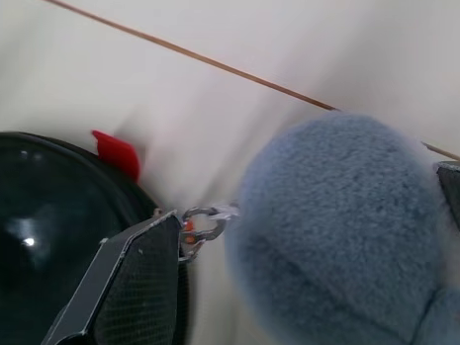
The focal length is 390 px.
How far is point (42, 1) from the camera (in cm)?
21.9
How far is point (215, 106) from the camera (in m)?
0.187
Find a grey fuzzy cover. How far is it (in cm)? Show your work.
Pixel: (334, 241)
Opposite edges: (238, 281), (439, 222)
Apparent size = sqrt((439 - 238)**2 + (281 - 222)**2) = 209 px
Physical size ~ 5.3 cm
Depth = focal length * physical size / apparent size = 390 * 5.3 / 209 = 9.9 cm
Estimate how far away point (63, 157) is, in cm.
16.8
